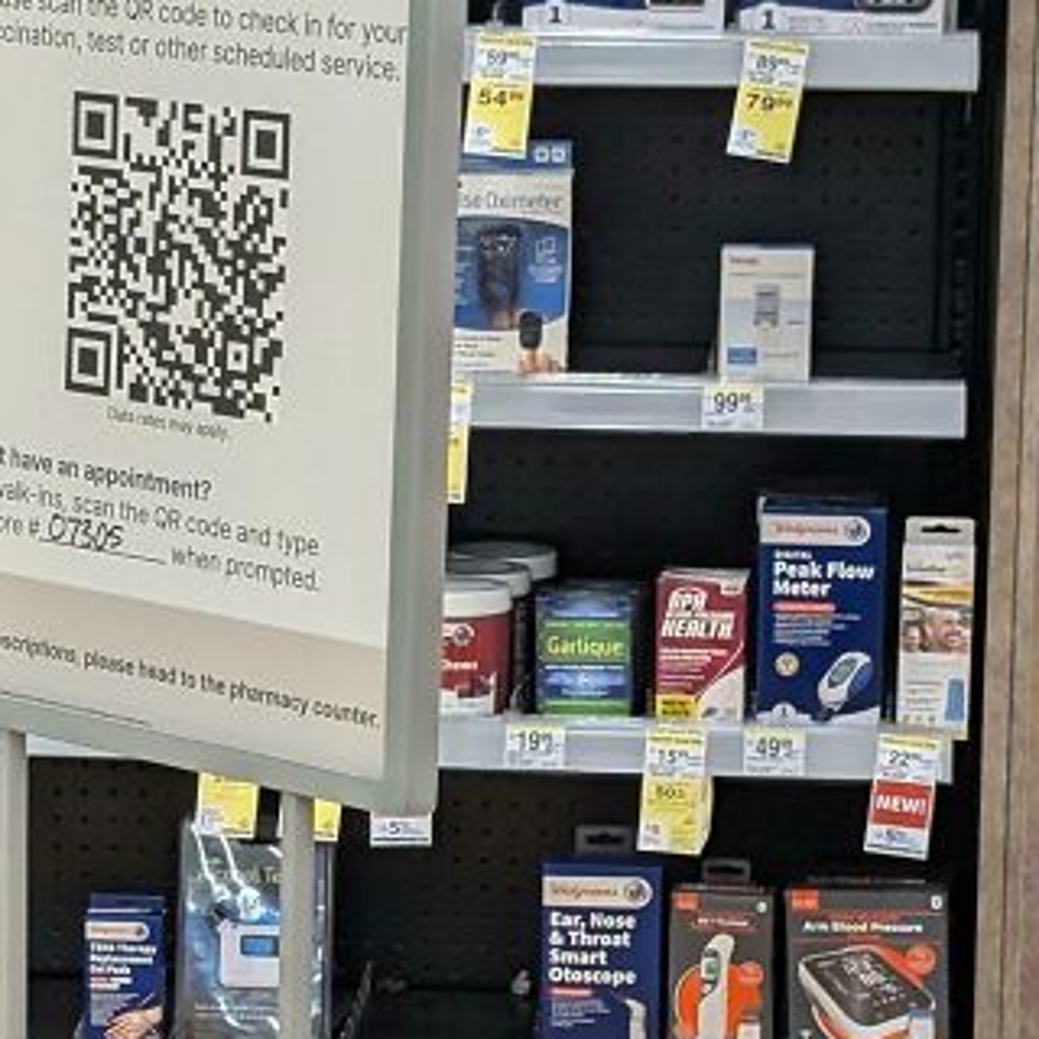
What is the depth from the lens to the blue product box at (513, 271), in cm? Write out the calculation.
Edges: (536, 142), (528, 375)
True size parallel to the image plane ≈ 26.8 cm
Apparent size = √((536 − 528)² + (375 − 142)²) = 233 px
Focal length ≈ 4030 px
Depth = focal length × true size ÷ apparent size = 4030 × 26.8 ÷ 233 = 463.5 cm
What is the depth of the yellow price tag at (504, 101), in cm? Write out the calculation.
Edges: (504, 27), (495, 158)
True size parallel to the image plane ≈ 14.7 cm
Apparent size = √((504 − 495)² + (158 − 27)²) = 131 px
Depth = focal length × true size ÷ apparent size = 4030 × 14.7 ÷ 131 = 452.2 cm
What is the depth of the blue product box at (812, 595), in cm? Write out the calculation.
Edges: (823, 496), (820, 722)
True size parallel to the image plane ≈ 26.2 cm
Apparent size = √((823 − 820)² + (722 − 496)²) = 226 px
Depth = focal length × true size ÷ apparent size = 4030 × 26.2 ÷ 226 = 467.2 cm
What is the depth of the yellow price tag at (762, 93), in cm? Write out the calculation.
Edges: (779, 37), (757, 163)
True size parallel to the image plane ≈ 14.3 cm
Apparent size = √((779 − 757)² + (163 − 37)²) = 128 px
Depth = focal length × true size ÷ apparent size = 4030 × 14.3 ÷ 128 = 450.2 cm
